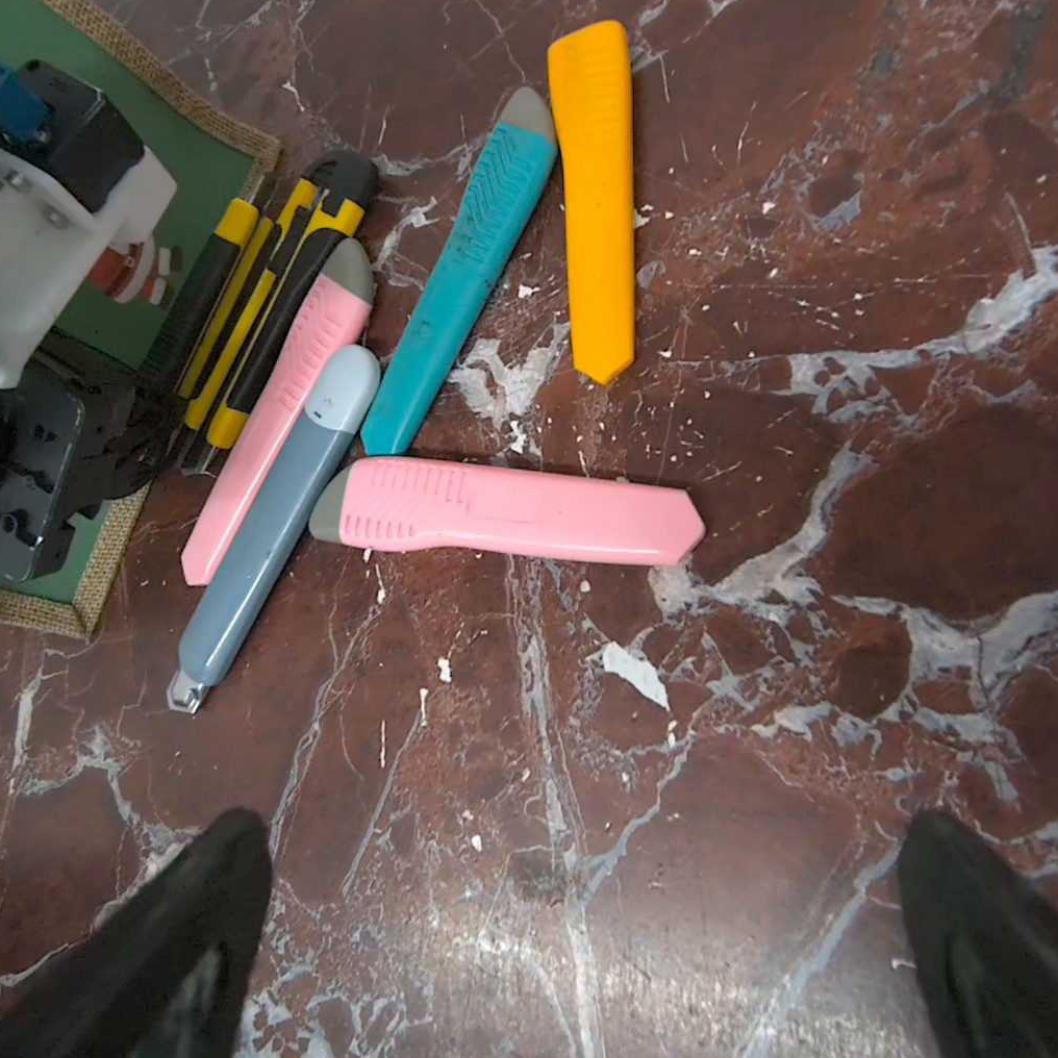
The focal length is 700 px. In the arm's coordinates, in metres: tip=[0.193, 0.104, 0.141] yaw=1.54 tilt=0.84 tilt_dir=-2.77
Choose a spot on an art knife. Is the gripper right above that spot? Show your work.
Art knife: at (228, 229)
Spot straight below the gripper: (756, 745)
Gap right in the picture ~ -0.226 m
Gap up in the picture ~ 0.201 m
Picture right, in the arm's axes = (cos(yaw), sin(yaw)) = (cos(1.54), sin(1.54)) = (0.031, 1.000)
Picture up, in the arm's axes = (-sin(yaw), cos(yaw)) = (-1.000, 0.031)
Move = gap right * picture right + gap up * picture up = -0.226 * (0.031, 1.000) + 0.201 * (-1.000, 0.031) = (-0.208, -0.220) m
New position = tip + move = (0.193, 0.104) + (-0.208, -0.220) = (-0.015, -0.116) m
Length of the move = sqrt((-0.208)**2 + (-0.220)**2) = 0.303 m
Lined up (within 0.02 m)? 0.303 >= 0.02, so no
